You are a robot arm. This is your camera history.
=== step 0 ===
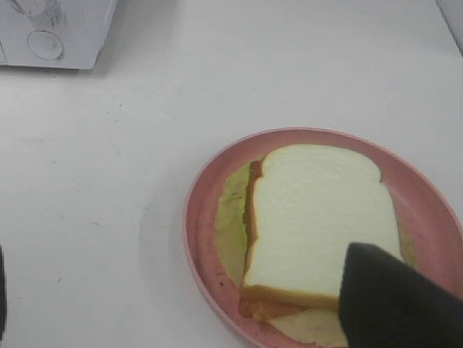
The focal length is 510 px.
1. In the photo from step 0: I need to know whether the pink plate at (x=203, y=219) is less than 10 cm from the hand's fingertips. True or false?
False
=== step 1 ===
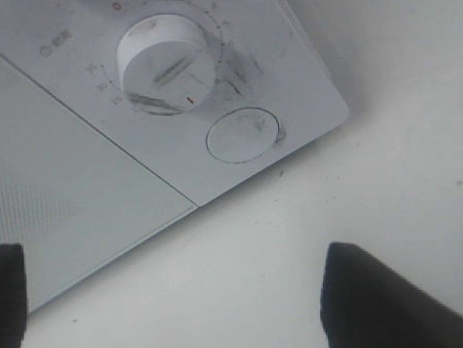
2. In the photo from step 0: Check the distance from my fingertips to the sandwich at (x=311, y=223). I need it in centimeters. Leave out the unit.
26.6
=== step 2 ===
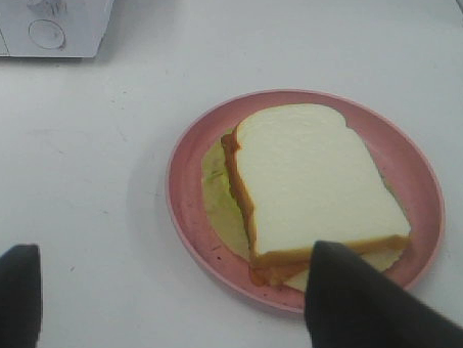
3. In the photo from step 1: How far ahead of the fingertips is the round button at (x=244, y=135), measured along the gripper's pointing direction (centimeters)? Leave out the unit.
12.6
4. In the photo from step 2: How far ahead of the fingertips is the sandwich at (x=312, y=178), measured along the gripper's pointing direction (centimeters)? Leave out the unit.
23.9
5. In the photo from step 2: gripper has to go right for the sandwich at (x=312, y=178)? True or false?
True
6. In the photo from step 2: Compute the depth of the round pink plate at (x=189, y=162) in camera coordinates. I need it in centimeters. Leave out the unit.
43.4
